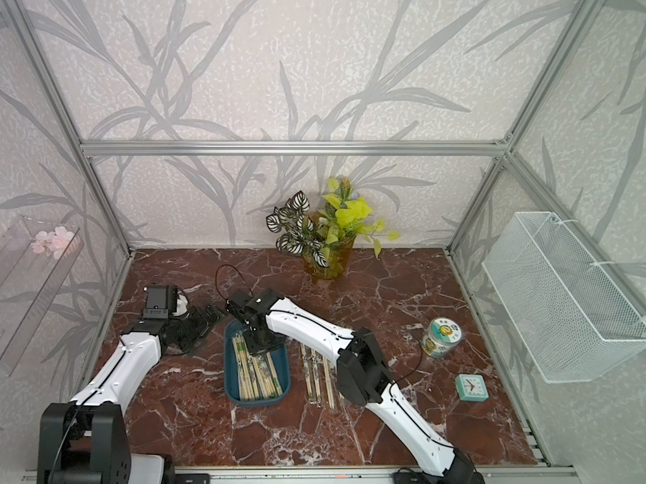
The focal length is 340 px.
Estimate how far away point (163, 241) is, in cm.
125.7
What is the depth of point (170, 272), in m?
1.17
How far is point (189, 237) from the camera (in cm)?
123.7
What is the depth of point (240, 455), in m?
0.80
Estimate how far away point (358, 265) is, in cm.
118.5
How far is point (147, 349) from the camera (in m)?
0.58
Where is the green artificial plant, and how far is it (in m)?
(329, 233), 0.969 m
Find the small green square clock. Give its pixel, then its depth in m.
(469, 388), 0.882 m
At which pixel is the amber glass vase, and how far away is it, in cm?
(336, 256), 118.4 cm
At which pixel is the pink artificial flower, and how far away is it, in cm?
(62, 243), 77.0 cm
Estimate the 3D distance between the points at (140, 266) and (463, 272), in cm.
113.0
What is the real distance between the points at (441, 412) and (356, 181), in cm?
69.3
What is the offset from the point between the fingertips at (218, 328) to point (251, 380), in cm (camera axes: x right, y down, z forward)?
8.2, 14.2, 3.1
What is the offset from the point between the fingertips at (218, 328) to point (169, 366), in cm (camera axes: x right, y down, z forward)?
-14.7, 11.5, 6.9
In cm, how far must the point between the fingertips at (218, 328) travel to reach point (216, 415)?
21.7
